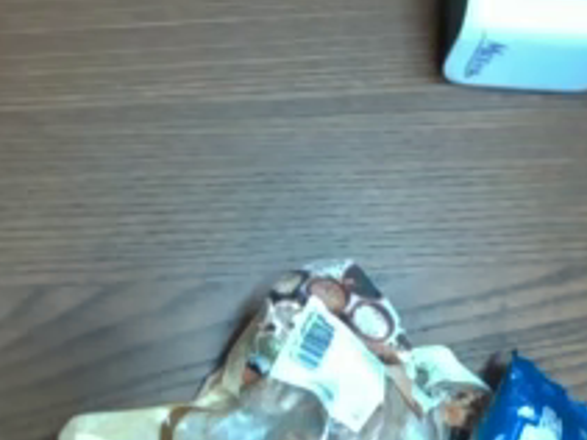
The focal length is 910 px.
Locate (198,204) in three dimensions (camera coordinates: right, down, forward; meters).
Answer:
(-0.048, -0.008, 0.450)

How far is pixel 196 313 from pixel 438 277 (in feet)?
0.399

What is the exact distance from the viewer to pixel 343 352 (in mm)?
406

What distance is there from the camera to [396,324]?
0.407m

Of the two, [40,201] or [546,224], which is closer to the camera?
[40,201]

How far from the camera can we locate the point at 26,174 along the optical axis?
0.442 meters

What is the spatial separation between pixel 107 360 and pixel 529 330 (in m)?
0.208

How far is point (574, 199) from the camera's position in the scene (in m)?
0.475

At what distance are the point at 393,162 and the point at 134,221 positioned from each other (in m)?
0.134

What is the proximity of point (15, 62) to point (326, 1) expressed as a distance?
0.166 meters

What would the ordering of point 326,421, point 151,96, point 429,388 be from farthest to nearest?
point 151,96 → point 429,388 → point 326,421

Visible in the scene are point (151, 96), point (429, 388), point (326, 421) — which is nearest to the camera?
point (326, 421)

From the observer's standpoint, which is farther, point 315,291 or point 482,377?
point 482,377

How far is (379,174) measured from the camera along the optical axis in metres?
0.465

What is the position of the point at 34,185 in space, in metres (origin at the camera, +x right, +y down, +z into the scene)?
(-0.129, -0.017, 0.441)

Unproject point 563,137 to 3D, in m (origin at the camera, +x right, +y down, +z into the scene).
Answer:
(0.138, -0.042, 0.482)

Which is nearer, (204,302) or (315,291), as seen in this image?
(315,291)

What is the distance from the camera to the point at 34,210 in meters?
0.438

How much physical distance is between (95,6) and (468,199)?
0.216 metres

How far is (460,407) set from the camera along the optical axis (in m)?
0.431

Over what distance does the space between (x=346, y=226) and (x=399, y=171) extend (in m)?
0.041

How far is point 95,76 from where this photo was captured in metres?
0.458

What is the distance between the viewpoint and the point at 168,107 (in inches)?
18.06
